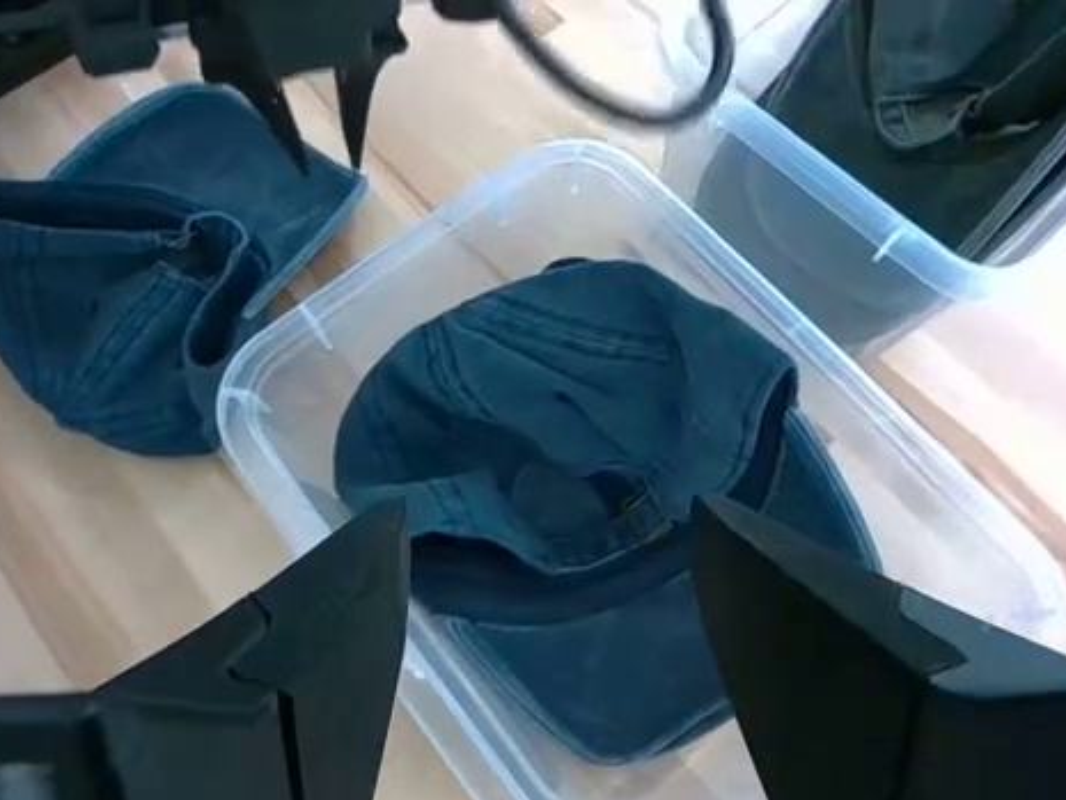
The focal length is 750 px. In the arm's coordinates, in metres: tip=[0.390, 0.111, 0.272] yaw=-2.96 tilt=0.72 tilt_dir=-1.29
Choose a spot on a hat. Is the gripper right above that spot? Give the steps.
Hat: at (576, 404)
Spot straight below the gripper: (566, 642)
Offset right in the image ≈ 0.006 m
Offset up in the image ≈ 0.085 m
Image right, in the arm's axes = (cos(yaw), sin(yaw)) = (cos(-2.96), sin(-2.96)) = (-0.984, -0.181)
Image up, in the arm's axes = (-sin(yaw), cos(yaw)) = (0.181, -0.984)
Move = offset right * image right + offset up * image up = 0.006 * (-0.984, -0.181) + 0.085 * (0.181, -0.984) = (0.009, -0.085) m
New position = tip + move = (0.390, 0.111) + (0.009, -0.085) = (0.399, 0.026) m
Distance to move = sqrt(0.009^2 + (-0.085)^2) = 0.085 m
Lined up (within 0.02 m)? 0.085 >= 0.02, so no
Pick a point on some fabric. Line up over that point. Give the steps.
Fabric: at (127, 260)
Spot straight below the gripper: (566, 642)
Offset right in the image ≈ -0.243 m
Offset up in the image ≈ 0.207 m
Image right, in the arm's axes = (cos(yaw), sin(yaw)) = (cos(-2.96), sin(-2.96)) = (-0.984, -0.181)
Image up, in the arm's axes = (-sin(yaw), cos(yaw)) = (0.181, -0.984)
Move = offset right * image right + offset up * image up = -0.243 * (-0.984, -0.181) + 0.207 * (0.181, -0.984) = (0.277, -0.160) m
New position = tip + move = (0.390, 0.111) + (0.277, -0.160) = (0.667, -0.049) m
Distance to move = sqrt(0.277^2 + (-0.160)^2) = 0.320 m
Already lined up (within 0.02 m)? 0.320 >= 0.02, so no
